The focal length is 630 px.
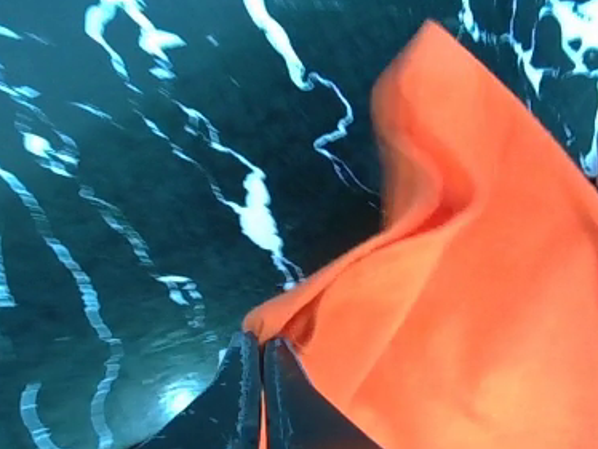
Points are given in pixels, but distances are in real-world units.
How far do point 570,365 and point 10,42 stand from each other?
0.703 ft

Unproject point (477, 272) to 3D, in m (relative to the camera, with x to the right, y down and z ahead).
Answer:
(0.052, 0.014, 0.187)

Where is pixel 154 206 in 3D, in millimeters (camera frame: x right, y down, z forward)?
(-51, -6, 220)

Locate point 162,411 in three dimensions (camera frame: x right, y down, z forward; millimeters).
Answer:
(-49, 67, 220)

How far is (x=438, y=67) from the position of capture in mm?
202

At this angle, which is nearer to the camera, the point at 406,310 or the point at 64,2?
the point at 406,310

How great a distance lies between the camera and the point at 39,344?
22.3cm

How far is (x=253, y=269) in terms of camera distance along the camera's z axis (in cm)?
21.7

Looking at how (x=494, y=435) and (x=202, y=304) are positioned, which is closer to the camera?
(x=494, y=435)

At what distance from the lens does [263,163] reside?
0.711ft

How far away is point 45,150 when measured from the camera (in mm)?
223

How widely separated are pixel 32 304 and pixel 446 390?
14.8cm

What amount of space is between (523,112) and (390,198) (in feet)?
0.158

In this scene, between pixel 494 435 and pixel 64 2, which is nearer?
pixel 494 435

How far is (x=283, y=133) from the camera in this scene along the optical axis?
21.6 cm

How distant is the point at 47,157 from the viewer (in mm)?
223

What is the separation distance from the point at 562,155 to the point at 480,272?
40mm

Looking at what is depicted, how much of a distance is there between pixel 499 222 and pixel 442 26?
0.070 metres

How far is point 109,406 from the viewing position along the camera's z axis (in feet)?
0.725

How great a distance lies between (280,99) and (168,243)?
0.063 m

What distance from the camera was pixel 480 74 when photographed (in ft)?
0.659
